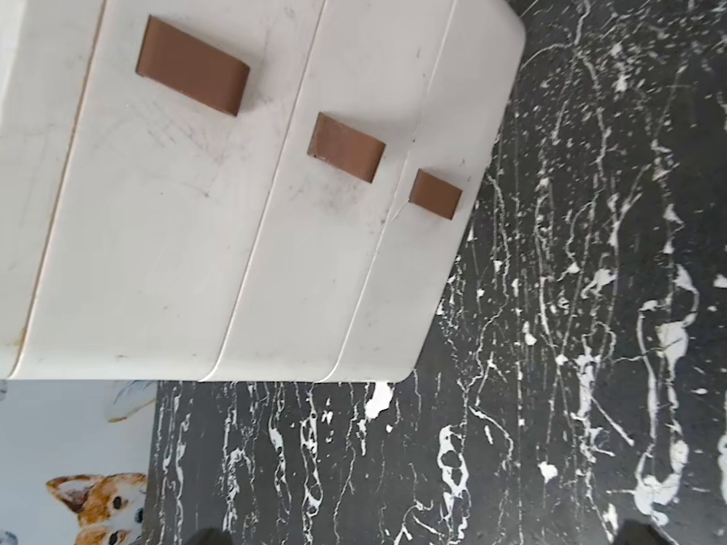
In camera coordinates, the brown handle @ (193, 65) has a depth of 17 centimetres.
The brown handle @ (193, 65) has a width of 2 centimetres.
